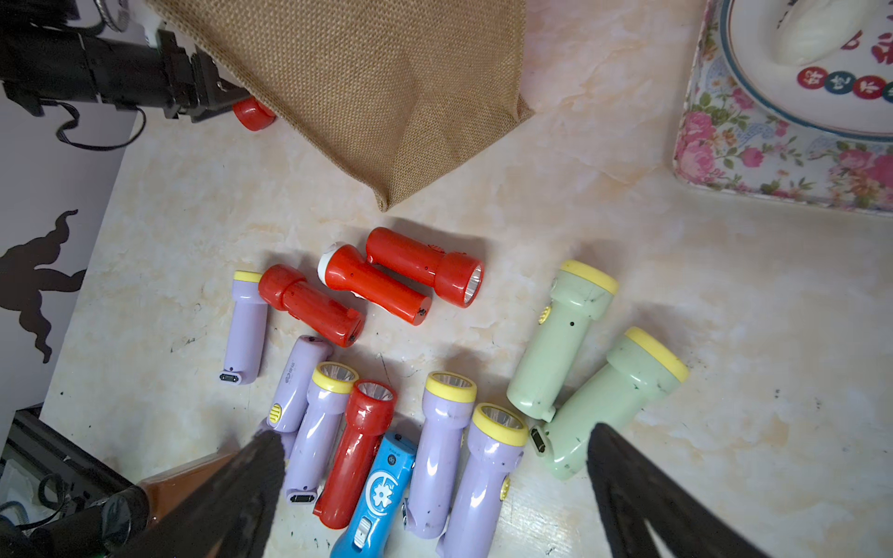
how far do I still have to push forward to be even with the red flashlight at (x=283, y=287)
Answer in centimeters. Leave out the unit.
23.4
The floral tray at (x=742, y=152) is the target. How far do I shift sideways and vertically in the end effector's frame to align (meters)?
right: 0.255, then up: 0.052
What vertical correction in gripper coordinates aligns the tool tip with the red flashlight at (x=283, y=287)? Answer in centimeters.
down: 8.3
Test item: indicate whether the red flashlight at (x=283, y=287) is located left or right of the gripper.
left
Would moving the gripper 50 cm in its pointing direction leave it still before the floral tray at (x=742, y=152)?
no
